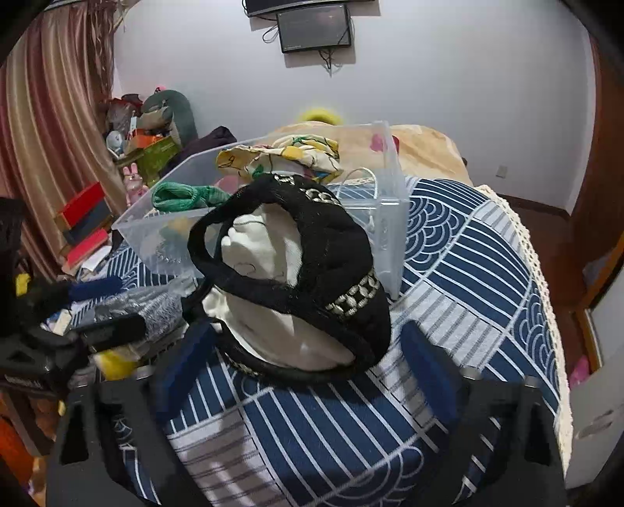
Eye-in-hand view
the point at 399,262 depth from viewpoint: 13 cm.
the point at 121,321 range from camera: 10 cm.
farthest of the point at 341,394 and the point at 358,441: The point at 341,394.
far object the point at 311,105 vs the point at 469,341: The point at 311,105.
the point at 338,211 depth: 8 cm.
